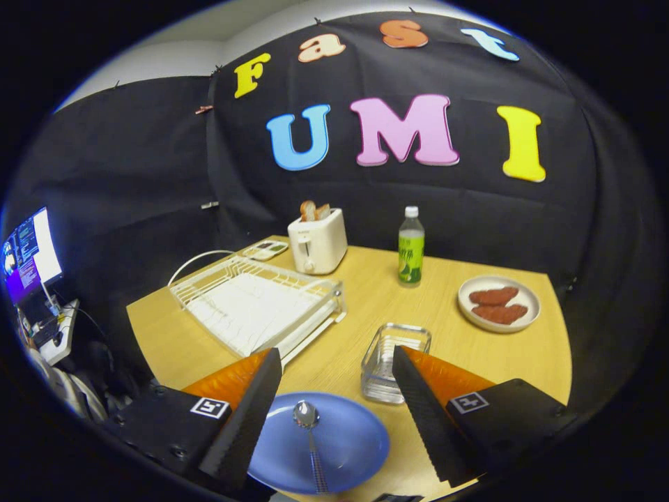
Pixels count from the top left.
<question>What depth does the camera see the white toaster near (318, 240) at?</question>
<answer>Approximately 59.2 cm</answer>
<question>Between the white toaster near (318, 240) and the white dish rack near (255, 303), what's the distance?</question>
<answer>Approximately 24.3 cm</answer>
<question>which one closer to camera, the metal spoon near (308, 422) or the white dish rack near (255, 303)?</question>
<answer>The metal spoon</answer>
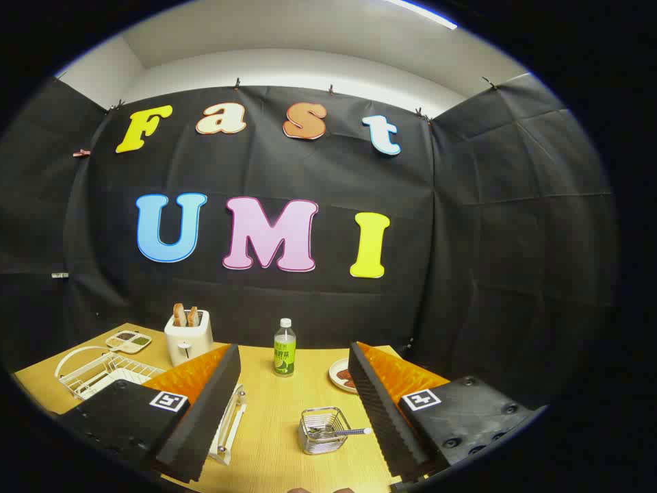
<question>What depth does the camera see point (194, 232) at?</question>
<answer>Approximately 71.4 cm</answer>
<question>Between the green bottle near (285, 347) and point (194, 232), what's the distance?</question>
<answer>Approximately 56.4 cm</answer>
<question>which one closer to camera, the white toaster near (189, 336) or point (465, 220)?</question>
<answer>The white toaster near (189, 336)</answer>
